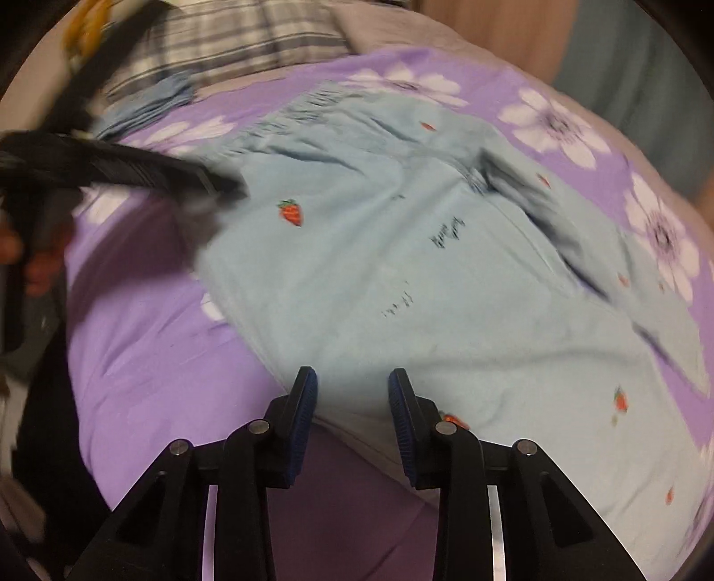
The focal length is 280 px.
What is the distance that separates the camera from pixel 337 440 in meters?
0.107

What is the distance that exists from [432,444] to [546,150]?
45.0 cm

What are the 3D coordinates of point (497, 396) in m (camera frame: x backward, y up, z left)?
(-0.113, -0.042, -0.064)

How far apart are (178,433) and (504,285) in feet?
0.604

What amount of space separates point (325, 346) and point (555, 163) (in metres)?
0.404

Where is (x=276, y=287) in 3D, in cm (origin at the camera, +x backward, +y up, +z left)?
(-12.6, 0.9, 3.8)

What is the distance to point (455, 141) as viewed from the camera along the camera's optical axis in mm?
210

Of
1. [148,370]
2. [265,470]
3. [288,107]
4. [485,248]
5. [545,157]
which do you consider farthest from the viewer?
[545,157]

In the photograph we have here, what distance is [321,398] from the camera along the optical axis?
10.7cm

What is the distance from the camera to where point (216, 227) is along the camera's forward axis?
0.467 feet

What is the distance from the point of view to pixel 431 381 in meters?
0.113

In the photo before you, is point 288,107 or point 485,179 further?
point 288,107

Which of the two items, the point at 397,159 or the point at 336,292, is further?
the point at 397,159

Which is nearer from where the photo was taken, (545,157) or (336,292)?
(336,292)

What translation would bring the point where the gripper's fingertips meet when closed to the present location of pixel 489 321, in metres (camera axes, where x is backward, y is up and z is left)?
(0.000, 0.029, -0.065)

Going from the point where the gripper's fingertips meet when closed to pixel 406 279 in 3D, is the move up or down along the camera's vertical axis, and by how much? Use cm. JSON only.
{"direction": "up", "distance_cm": 5.0}

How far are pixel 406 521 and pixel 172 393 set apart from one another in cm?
12.1

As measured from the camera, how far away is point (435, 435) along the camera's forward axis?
2.79 inches

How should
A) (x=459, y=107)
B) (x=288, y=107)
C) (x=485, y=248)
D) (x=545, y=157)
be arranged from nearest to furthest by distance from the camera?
(x=485, y=248), (x=288, y=107), (x=545, y=157), (x=459, y=107)

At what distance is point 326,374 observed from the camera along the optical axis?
0.366ft

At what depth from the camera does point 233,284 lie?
0.127m

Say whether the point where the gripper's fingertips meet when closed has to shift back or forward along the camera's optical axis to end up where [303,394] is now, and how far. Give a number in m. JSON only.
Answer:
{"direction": "back", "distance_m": 0.038}

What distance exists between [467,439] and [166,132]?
44.6 centimetres

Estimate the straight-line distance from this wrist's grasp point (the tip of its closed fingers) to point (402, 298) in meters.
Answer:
0.045

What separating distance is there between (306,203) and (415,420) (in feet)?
0.431

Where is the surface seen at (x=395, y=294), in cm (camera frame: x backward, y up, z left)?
(-13.1, 0.6, -1.7)

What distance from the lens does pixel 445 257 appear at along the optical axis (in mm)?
143
